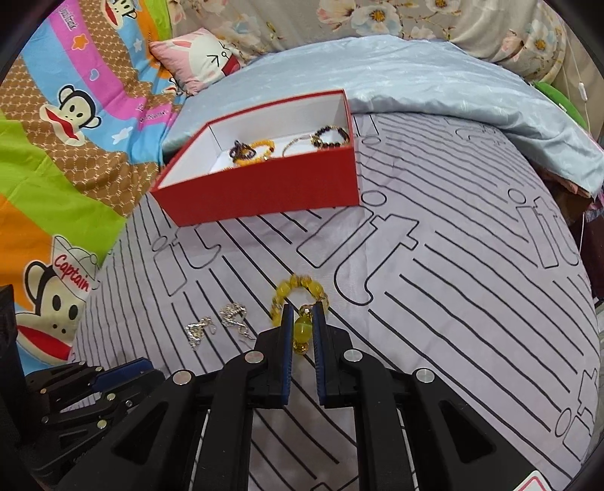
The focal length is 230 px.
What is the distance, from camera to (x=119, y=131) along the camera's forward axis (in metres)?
0.41

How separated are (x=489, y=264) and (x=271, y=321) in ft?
0.62

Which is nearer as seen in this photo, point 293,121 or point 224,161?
point 293,121

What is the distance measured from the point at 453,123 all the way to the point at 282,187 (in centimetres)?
31.0

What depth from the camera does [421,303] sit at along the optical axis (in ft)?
0.51

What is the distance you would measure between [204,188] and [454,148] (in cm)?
31.3

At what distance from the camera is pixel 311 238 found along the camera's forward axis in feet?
0.70

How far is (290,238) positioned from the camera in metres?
0.22

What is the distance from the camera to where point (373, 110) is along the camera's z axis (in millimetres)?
326

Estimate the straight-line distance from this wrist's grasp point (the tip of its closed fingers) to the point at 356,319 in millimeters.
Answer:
52

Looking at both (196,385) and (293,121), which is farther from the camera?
(293,121)

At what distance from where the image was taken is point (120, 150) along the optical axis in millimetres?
387

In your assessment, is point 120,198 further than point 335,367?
Yes

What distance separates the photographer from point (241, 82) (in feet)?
1.89

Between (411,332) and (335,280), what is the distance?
2.86 inches

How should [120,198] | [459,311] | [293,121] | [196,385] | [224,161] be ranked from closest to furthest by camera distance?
1. [196,385]
2. [459,311]
3. [293,121]
4. [224,161]
5. [120,198]

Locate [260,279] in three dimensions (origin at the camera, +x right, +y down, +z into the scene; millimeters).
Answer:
(-37, 22, 203)

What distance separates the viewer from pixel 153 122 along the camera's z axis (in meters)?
0.47

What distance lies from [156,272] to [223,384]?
23.3 centimetres

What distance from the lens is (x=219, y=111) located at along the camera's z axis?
424 mm

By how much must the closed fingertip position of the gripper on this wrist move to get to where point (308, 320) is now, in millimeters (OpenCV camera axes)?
(3, 12, 40)

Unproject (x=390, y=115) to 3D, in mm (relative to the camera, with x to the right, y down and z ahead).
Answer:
(144, -229, 317)

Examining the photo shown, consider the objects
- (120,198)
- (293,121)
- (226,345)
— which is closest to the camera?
(226,345)

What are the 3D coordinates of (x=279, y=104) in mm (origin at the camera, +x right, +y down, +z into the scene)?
(-35, -226, 299)

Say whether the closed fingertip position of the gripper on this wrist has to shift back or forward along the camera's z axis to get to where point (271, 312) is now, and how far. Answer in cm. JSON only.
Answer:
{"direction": "forward", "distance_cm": 5.3}

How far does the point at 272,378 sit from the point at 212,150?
379mm

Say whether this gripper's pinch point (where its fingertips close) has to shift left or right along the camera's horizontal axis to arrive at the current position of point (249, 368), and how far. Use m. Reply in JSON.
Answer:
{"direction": "left", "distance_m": 0.020}
